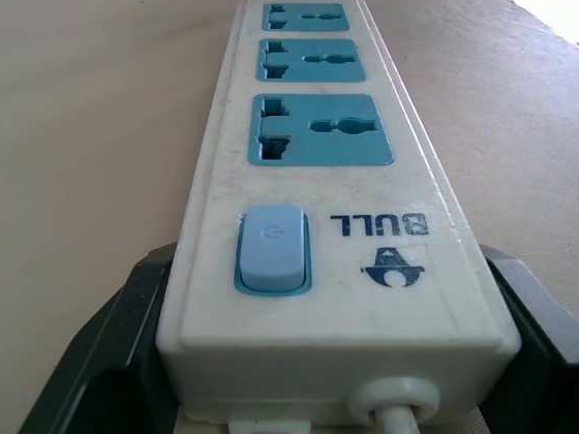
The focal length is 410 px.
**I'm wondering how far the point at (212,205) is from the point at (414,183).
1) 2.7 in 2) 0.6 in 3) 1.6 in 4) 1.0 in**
3

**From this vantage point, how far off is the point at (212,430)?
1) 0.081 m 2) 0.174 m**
1

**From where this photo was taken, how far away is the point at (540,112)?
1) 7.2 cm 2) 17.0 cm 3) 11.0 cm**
2

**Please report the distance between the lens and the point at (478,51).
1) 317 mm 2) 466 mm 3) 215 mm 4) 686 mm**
3

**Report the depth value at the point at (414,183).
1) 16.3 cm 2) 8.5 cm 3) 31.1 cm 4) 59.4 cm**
2

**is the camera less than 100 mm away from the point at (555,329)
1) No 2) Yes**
2

